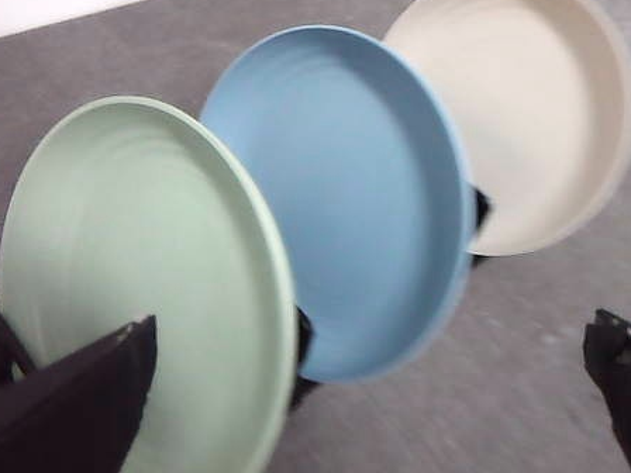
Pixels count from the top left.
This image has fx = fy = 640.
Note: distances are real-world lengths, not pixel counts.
Q: Pixel (62, 158) from pixel (445, 385), distance?
A: 26.9 centimetres.
Q: How far away does pixel (62, 158) sit from the point where this was shot?
A: 35.1 centimetres.
Q: Guess how far pixel (350, 332) is from the lens.
A: 37.9 centimetres.
